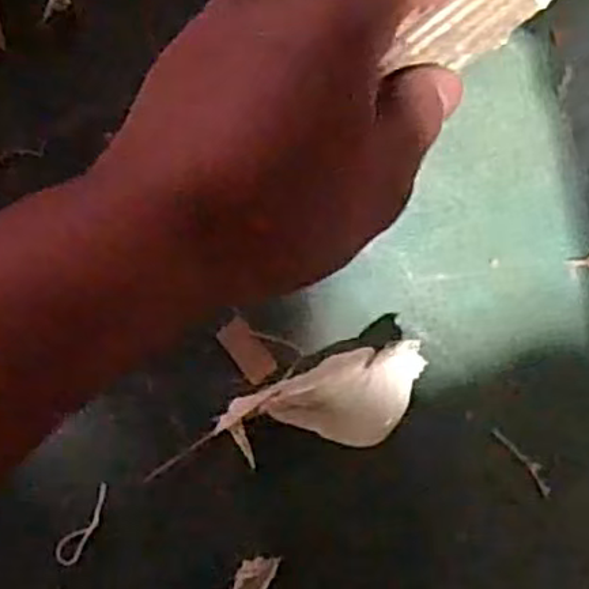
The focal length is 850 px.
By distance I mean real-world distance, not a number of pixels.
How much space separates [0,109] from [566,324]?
350mm

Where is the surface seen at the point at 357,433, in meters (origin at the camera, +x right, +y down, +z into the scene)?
(0.033, 0.074, 0.455)

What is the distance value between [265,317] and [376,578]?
6.82 inches

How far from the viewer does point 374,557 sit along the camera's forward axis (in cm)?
51.5

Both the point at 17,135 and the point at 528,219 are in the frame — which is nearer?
the point at 17,135

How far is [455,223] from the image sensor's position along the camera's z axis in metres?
0.511

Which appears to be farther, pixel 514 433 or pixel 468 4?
pixel 514 433

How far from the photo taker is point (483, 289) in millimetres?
511

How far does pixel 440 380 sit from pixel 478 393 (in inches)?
0.97

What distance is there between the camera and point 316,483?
20.00 inches

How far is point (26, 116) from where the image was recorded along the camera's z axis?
461 millimetres

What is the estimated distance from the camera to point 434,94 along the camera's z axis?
27.5cm

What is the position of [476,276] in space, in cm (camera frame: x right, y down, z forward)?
(10.6, -1.0, 51.0)

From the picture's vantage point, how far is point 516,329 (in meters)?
0.513

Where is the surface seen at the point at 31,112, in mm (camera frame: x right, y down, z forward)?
(-146, -101, 462)

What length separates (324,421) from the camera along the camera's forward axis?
17.99 inches

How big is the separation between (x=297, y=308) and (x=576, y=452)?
189 mm

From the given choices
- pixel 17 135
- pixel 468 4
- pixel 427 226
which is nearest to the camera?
pixel 468 4

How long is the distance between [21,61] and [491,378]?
12.77 inches

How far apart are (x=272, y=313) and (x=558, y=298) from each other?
0.565 feet

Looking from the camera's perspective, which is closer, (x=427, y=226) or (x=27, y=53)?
(x=27, y=53)

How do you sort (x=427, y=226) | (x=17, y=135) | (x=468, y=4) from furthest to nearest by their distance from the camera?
(x=427, y=226) → (x=17, y=135) → (x=468, y=4)

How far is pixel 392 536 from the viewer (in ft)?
1.692
